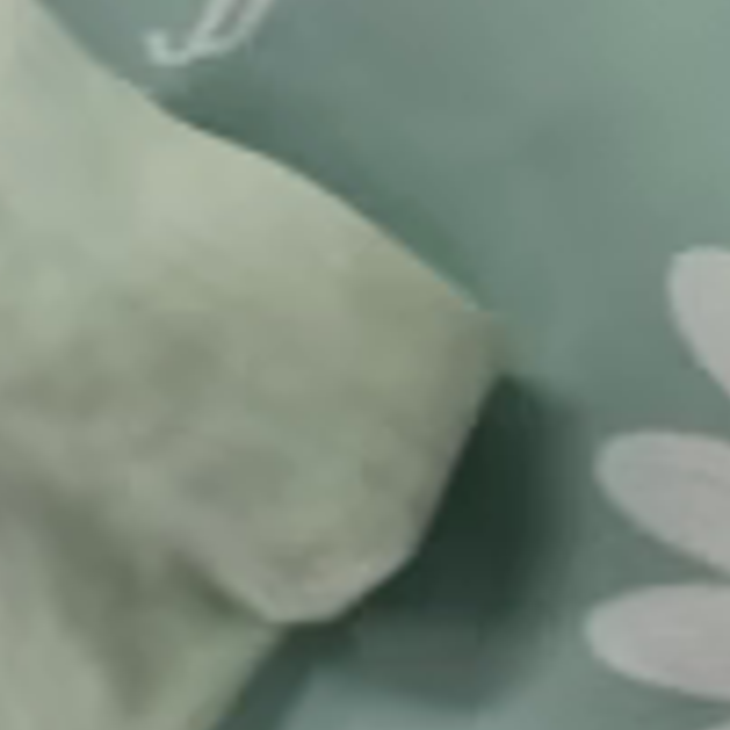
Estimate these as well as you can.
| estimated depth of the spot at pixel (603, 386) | 19.9 centimetres |
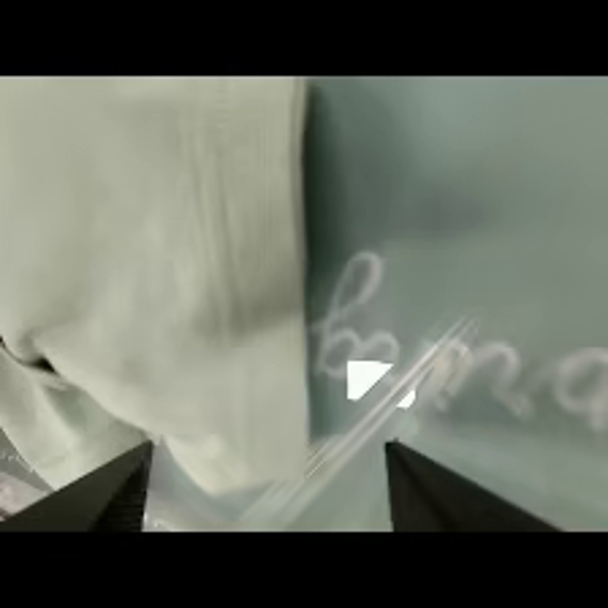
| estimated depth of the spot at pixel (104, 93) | 18.5 centimetres |
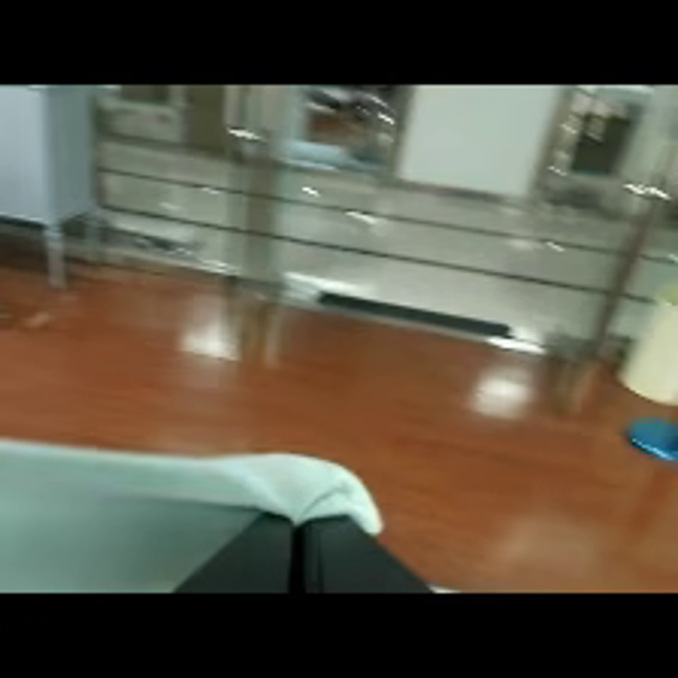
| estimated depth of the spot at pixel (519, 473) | 115.9 centimetres |
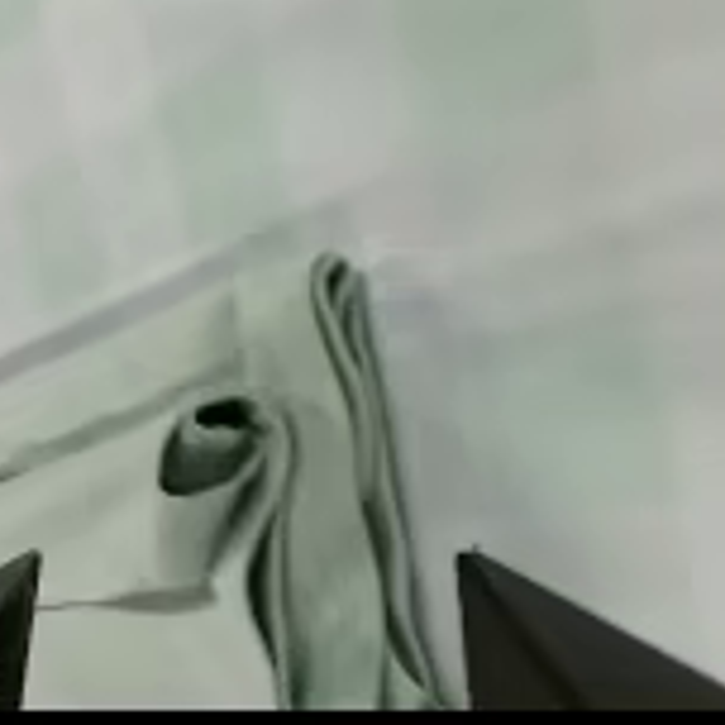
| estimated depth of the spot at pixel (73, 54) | 30.8 centimetres |
